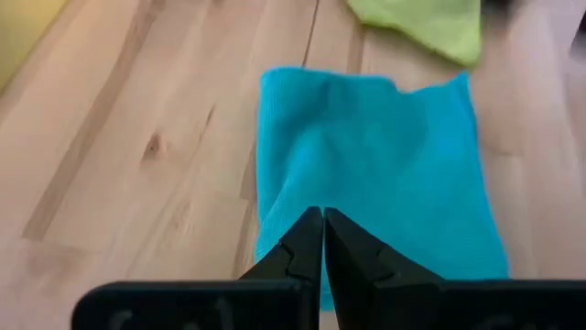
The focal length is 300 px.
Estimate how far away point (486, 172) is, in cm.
21.1
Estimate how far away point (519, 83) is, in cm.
24.9
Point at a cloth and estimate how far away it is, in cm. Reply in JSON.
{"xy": [440, 22], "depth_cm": 25.6}
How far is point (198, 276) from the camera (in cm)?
16.2
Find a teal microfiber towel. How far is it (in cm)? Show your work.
Position in the image: (367, 147)
Edges: (257, 169), (482, 177)
Apparent size = √((482 − 257)² + (177 − 169)²) = 225 px
Real size ≈ 14.3 cm
Distance from the camera = focal length × real size ÷ apparent size = 300 × 14.3 ÷ 225 = 19.1 cm
